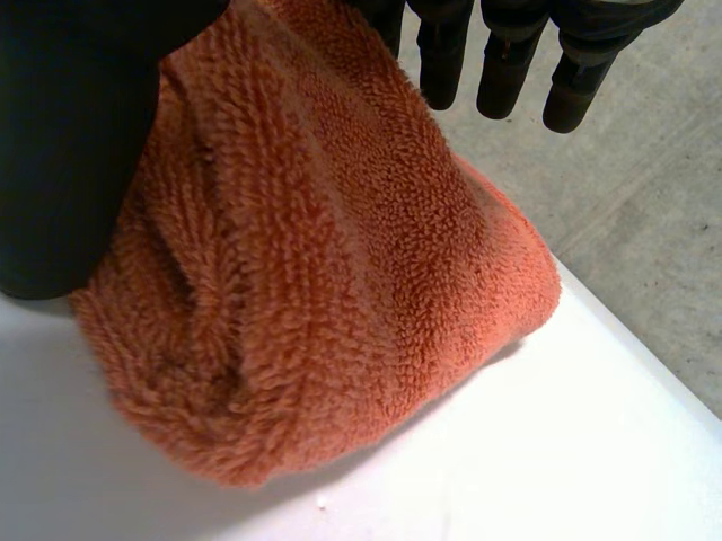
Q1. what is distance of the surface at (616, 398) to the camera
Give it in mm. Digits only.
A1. 287

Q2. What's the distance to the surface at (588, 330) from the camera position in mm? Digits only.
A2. 384

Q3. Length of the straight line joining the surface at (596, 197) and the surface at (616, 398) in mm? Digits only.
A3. 426

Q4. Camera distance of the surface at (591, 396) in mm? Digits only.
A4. 259

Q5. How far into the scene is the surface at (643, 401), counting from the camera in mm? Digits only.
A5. 329

